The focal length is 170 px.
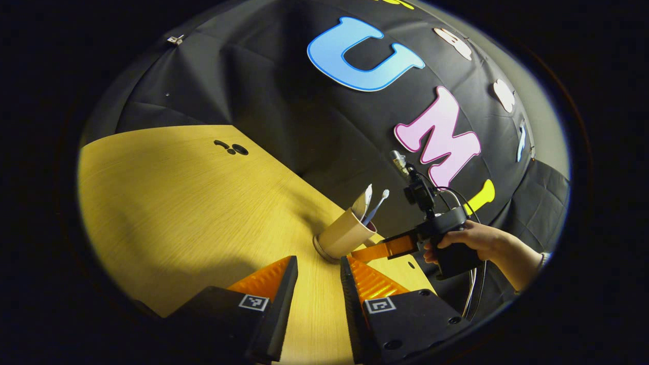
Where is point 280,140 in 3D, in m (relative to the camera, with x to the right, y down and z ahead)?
(-0.142, -0.157, 0.505)

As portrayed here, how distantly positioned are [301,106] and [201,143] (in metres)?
0.299

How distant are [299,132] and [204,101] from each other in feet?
1.167

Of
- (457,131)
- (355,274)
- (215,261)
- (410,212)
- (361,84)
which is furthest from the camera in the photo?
(410,212)

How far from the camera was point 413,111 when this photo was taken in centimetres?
41.0

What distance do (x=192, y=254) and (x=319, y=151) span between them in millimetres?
460

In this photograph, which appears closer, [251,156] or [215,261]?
[215,261]

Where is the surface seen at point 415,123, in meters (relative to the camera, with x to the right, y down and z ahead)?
(0.282, -0.211, 0.426)

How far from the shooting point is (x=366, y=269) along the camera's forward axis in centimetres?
11.1

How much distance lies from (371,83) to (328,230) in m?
0.451

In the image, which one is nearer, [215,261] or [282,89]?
[215,261]

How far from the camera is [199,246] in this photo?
0.131m

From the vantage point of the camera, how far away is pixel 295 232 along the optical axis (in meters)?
0.296

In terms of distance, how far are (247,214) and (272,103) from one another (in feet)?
1.279

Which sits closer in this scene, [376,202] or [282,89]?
[282,89]

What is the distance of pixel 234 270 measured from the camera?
0.142 metres

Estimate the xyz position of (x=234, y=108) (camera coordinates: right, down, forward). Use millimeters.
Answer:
(-302, -286, 446)

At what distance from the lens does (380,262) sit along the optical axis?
16.86 inches

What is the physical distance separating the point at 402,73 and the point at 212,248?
62.4 centimetres

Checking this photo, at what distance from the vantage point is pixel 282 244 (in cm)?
24.0

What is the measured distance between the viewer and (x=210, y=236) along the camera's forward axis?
0.154 meters

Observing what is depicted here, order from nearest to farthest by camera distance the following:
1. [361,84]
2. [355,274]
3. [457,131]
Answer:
[355,274]
[361,84]
[457,131]

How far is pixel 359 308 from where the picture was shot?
0.209 feet
